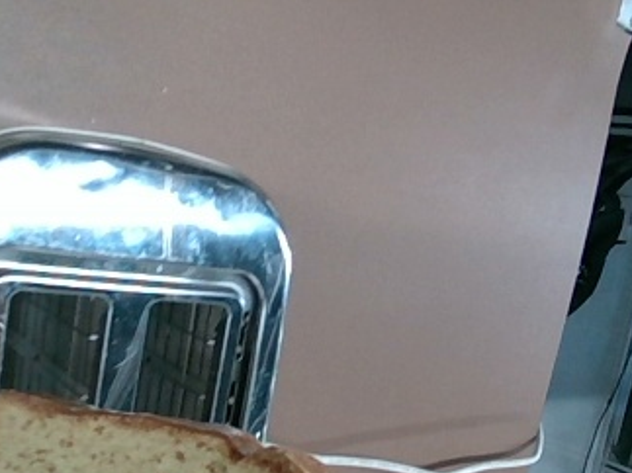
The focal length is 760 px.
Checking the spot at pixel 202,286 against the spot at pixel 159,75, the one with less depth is the spot at pixel 202,286.
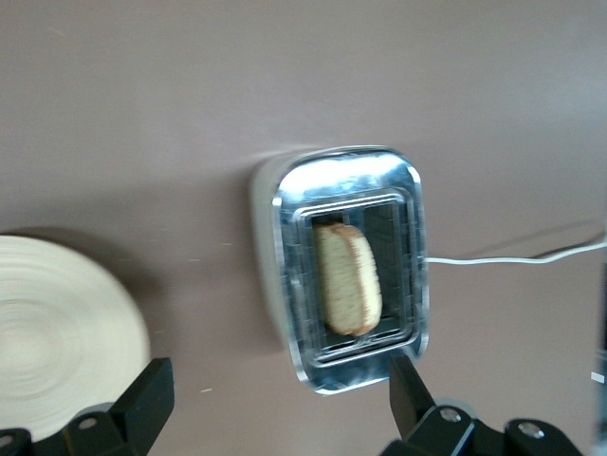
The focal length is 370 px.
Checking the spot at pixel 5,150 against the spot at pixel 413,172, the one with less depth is the spot at pixel 413,172.
